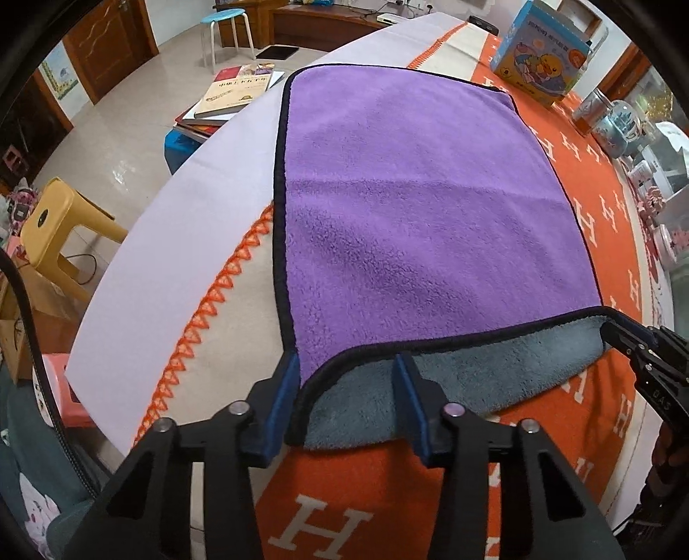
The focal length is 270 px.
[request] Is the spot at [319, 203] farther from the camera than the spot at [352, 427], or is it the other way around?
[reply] The spot at [319, 203]
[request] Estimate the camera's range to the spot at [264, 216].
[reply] About 6.0 inches
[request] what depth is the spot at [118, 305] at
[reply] About 5.0 inches
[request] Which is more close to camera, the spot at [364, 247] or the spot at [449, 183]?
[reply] The spot at [364, 247]
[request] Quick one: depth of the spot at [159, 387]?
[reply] About 4.7 inches
